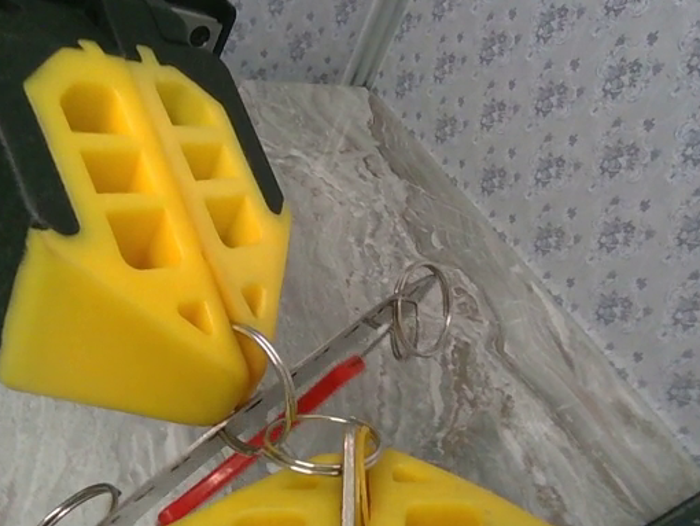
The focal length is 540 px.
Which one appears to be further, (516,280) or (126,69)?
(516,280)

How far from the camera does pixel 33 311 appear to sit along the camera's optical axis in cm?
7.8

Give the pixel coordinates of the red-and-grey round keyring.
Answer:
(223, 473)

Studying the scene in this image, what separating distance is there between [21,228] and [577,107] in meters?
0.67

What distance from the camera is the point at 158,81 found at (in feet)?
0.33

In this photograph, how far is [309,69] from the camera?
871 millimetres

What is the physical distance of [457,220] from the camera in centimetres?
70.6

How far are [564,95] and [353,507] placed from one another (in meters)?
0.68

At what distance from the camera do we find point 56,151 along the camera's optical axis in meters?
0.08

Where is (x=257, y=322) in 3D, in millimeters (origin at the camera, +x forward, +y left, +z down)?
(92, 16, 10)

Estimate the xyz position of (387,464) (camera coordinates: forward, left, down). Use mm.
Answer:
(85, -6, 32)

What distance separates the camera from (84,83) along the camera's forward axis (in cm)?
8.8

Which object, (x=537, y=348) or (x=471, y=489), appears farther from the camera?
(x=537, y=348)

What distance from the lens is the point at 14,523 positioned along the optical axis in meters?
0.30

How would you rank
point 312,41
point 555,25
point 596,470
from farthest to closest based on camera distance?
1. point 312,41
2. point 555,25
3. point 596,470

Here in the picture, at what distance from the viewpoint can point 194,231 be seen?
3.56 inches

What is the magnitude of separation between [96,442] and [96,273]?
32.6cm

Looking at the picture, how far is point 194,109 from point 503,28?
699 millimetres
